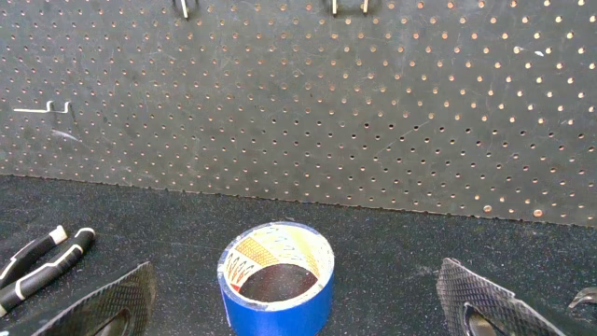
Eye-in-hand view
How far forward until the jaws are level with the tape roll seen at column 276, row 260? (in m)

Looks like 0.138 meters.

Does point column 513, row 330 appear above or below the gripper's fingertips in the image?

In the image, point column 513, row 330 is below the gripper's fingertips.

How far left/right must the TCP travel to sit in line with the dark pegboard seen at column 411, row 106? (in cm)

Roughly 11.3 centimeters right.

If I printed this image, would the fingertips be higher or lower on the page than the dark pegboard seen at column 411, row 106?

The fingertips are lower in the image.

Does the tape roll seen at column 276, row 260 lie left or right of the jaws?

I'd say left.

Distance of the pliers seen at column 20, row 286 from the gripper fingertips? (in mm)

My estimate: 315 millimeters.

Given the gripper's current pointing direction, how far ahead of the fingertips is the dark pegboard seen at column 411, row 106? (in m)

0.234 meters more.

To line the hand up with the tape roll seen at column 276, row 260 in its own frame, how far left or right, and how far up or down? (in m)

You'd move 0.022 meters left and 0.136 meters down.

